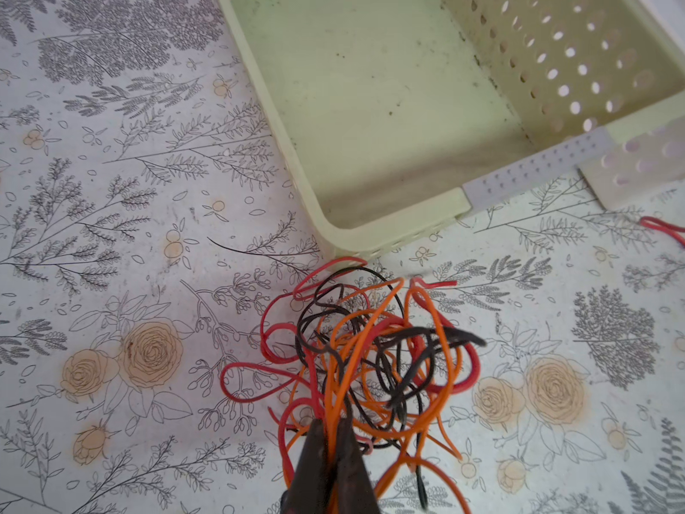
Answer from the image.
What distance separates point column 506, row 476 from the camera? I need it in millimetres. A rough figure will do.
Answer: Roughly 172 millimetres from the viewpoint.
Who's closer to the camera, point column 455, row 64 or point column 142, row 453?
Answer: Point column 142, row 453 is closest.
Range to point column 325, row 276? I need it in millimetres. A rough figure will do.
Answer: The depth is 199 millimetres.
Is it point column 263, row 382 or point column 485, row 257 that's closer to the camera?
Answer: Point column 263, row 382 is nearer.
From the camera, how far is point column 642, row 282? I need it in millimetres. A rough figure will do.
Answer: I'd say 215 millimetres.
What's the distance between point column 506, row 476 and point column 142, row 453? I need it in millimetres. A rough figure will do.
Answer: About 218 millimetres.
